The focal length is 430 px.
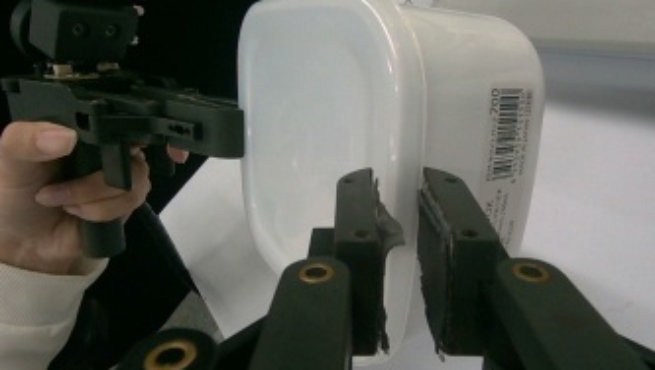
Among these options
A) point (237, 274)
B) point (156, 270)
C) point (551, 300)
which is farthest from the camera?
point (156, 270)

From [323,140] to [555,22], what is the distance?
0.731ft

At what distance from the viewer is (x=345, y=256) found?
77mm

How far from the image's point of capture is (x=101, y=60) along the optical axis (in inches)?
10.06

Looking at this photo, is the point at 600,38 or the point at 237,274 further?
the point at 237,274

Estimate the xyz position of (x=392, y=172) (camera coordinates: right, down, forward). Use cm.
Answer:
(1.7, -0.3, 10.7)

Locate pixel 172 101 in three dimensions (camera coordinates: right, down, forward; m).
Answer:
(-0.075, -0.041, 0.213)

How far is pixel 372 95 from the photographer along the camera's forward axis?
0.12 m

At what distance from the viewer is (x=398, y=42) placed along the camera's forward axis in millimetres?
104

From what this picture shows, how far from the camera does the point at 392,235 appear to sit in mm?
96

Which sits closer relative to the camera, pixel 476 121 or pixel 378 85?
pixel 378 85

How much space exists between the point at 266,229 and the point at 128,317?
1.33 m

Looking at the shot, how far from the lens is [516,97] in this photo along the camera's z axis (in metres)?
0.14

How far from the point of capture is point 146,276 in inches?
52.43

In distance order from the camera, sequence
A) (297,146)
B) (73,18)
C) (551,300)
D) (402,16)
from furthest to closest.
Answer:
(73,18)
(297,146)
(402,16)
(551,300)

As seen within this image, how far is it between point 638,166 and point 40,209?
337mm

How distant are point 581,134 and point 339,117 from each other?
0.573 ft

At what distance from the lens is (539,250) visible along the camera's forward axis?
21.9cm

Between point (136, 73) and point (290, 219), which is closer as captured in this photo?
point (290, 219)

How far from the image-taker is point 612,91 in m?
0.24

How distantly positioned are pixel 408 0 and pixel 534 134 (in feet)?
1.17

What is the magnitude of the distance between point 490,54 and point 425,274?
0.267ft

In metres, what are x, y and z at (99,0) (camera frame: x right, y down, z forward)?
(-0.126, -0.102, 0.245)
